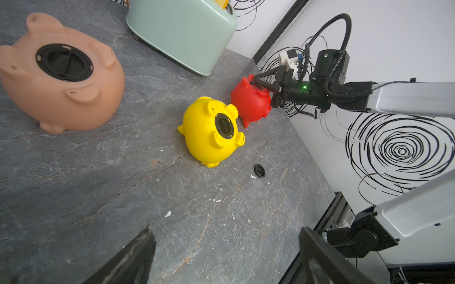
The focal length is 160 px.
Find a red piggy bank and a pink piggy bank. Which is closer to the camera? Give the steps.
Red piggy bank: at (251, 103), depth ≈ 42.9 cm
Pink piggy bank: at (61, 81), depth ≈ 16.1 cm
Depths: 16.1 < 42.9
Answer: pink piggy bank
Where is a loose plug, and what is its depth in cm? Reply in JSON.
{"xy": [259, 170], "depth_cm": 41.9}
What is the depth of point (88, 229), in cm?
18.7
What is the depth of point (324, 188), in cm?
60.3
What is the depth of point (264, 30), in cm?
75.3
